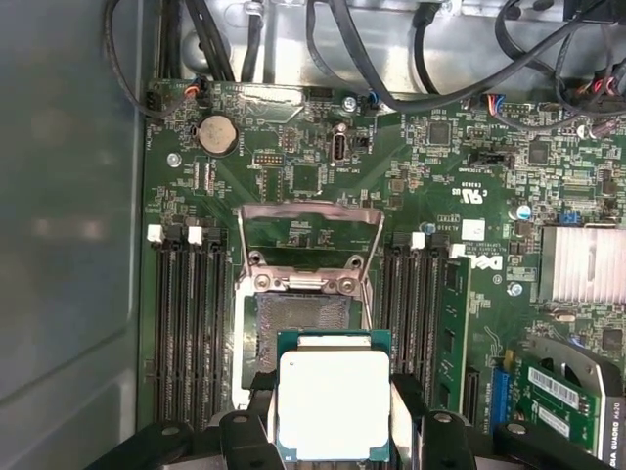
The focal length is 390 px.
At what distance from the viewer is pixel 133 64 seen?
19.8 cm

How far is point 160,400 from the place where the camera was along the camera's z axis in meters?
0.217

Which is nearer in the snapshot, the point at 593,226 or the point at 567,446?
the point at 567,446

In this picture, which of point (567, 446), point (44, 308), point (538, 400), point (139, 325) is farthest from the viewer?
point (139, 325)

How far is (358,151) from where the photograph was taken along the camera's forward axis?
21.7 centimetres

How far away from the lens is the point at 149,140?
0.213 metres

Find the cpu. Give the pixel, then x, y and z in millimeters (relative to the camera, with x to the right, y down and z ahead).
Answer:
[335,403], at (8, 60, 142)

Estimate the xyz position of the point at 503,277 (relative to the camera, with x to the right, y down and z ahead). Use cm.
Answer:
(11.1, 2.2, 22.4)

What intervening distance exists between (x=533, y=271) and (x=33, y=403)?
0.248 metres

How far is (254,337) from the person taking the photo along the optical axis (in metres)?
0.218

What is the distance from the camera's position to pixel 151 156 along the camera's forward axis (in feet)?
0.700

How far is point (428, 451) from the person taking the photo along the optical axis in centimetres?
8.8

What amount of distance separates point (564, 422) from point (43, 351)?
0.215m

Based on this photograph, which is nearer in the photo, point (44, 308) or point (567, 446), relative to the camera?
point (567, 446)

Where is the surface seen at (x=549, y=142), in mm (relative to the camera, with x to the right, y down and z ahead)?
(137, -57, 222)

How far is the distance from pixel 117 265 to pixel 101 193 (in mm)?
39

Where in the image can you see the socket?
(301, 324)

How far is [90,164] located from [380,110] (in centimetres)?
15.0

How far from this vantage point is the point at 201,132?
20.9 cm
